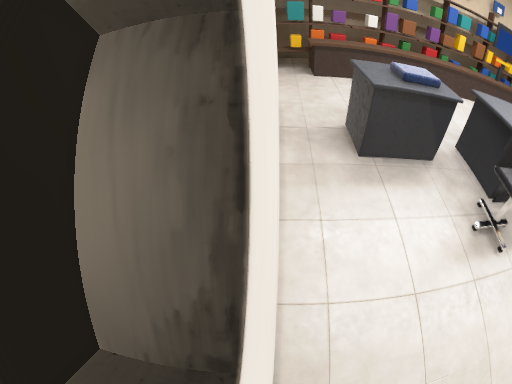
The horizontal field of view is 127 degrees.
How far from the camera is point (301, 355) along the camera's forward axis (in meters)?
1.008

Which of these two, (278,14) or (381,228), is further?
(278,14)

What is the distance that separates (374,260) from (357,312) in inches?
14.76

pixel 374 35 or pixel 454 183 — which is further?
pixel 374 35

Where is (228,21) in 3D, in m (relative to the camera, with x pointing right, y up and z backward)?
(-0.036, 0.226, -0.248)

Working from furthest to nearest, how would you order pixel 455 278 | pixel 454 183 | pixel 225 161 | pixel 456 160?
pixel 456 160
pixel 454 183
pixel 455 278
pixel 225 161

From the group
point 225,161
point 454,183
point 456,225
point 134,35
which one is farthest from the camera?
point 454,183

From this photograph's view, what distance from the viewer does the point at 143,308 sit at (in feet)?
0.301

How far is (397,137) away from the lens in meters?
1.788

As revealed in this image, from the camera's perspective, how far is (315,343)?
104.5 centimetres

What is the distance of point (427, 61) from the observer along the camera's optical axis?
9.191 ft

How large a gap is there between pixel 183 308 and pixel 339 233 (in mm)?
1515

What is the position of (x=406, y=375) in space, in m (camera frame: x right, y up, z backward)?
(0.845, -1.030, -0.809)

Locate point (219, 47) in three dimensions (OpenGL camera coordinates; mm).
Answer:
(-40, 158, -217)

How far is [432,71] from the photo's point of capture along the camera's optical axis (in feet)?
9.617

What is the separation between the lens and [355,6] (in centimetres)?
331.5

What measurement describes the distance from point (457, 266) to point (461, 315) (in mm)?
378

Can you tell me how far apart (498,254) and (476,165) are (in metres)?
1.047

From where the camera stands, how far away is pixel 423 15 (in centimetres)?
269.5

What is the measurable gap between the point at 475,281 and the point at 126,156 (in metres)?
2.053

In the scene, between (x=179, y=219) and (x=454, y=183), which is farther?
(x=454, y=183)

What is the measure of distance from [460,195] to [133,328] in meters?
2.506

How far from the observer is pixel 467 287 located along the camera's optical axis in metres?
1.057
